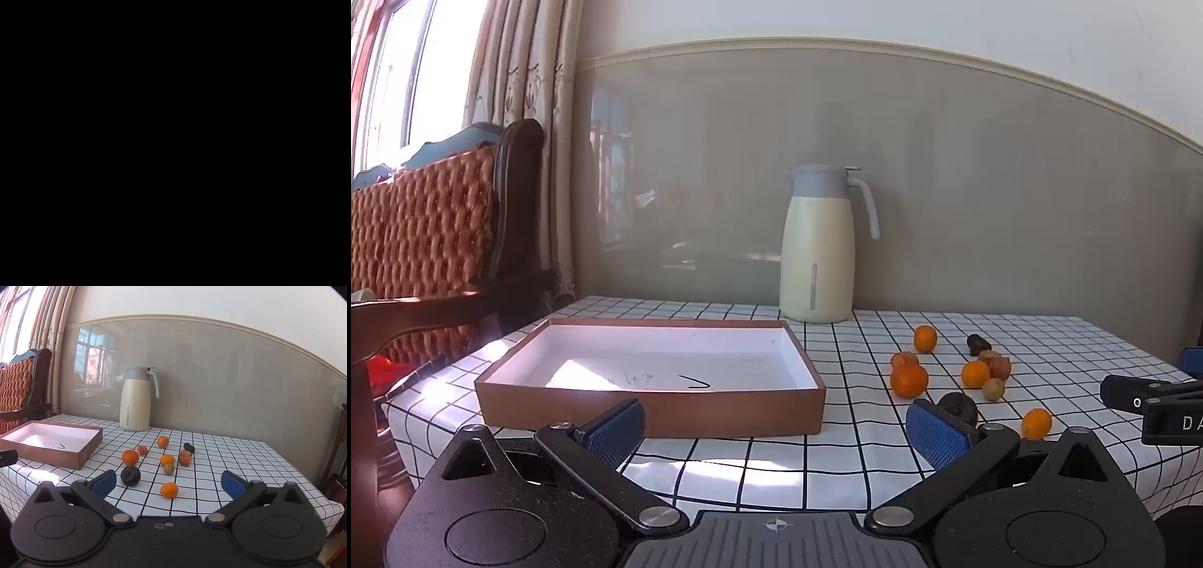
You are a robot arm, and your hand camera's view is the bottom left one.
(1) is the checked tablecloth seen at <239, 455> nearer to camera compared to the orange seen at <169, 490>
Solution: no
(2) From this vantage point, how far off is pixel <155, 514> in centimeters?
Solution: About 24.9 cm from the camera.
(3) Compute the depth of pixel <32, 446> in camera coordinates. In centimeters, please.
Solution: Roughly 30.1 cm.
